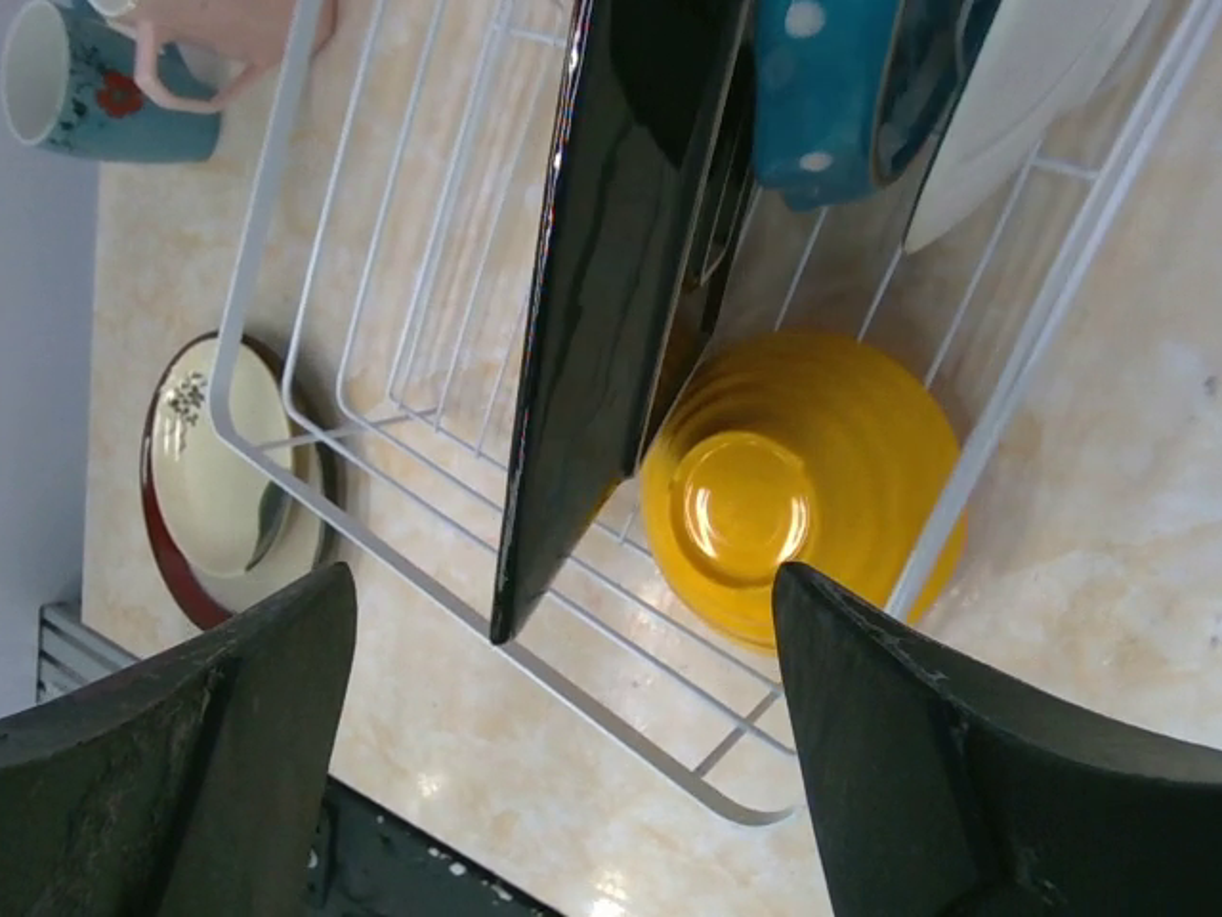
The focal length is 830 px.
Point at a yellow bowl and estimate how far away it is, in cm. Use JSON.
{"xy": [802, 453], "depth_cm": 26.6}
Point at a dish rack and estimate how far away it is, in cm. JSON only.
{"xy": [432, 157], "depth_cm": 44.5}
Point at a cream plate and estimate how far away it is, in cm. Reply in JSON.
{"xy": [212, 491], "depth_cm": 55.3}
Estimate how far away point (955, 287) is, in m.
0.304
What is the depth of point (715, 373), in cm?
30.4
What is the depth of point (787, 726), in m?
0.357
